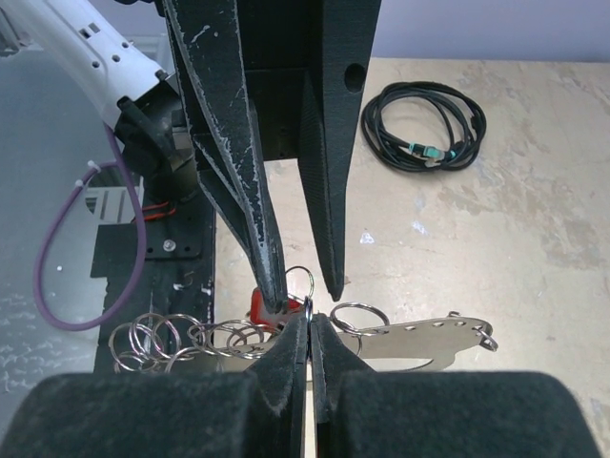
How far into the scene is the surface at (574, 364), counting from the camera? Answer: 43.8 cm
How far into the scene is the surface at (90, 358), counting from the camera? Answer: 40.3 cm
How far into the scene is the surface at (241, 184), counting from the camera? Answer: 14.1 cm
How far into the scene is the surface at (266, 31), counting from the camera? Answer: 14.2 cm
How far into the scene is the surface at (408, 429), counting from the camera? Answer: 3.1 cm
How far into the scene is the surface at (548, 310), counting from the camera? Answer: 46.8 cm
